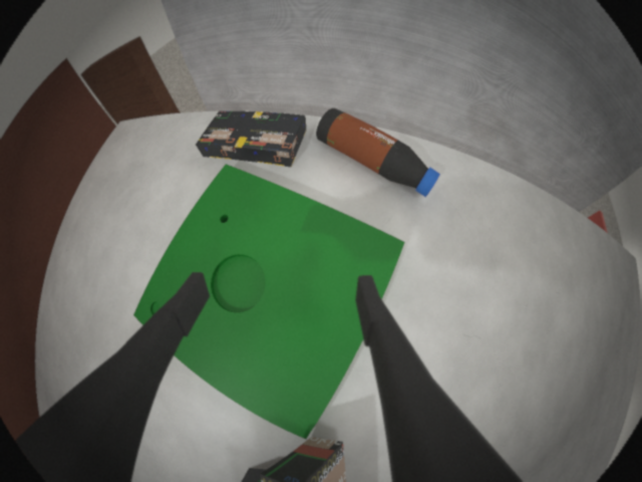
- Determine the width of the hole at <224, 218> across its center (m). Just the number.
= 0.009
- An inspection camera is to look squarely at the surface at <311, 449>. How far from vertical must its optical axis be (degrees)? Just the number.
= 90
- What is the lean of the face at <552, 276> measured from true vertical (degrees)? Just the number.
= 90
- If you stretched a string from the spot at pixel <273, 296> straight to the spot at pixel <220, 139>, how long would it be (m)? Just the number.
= 0.189
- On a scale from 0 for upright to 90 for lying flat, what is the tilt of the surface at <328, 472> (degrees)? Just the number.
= 27
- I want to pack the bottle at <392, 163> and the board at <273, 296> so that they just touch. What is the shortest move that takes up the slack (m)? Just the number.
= 0.056
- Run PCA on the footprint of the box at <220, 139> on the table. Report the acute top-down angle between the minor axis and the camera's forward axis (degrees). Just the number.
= 14
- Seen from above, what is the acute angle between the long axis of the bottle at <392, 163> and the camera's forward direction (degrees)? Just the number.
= 51
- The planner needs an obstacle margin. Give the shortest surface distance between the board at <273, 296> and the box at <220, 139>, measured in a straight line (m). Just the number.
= 0.018
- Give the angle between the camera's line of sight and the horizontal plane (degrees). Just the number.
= 70
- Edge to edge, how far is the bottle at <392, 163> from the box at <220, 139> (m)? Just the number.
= 0.020
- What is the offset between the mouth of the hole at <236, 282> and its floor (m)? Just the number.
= 0.006
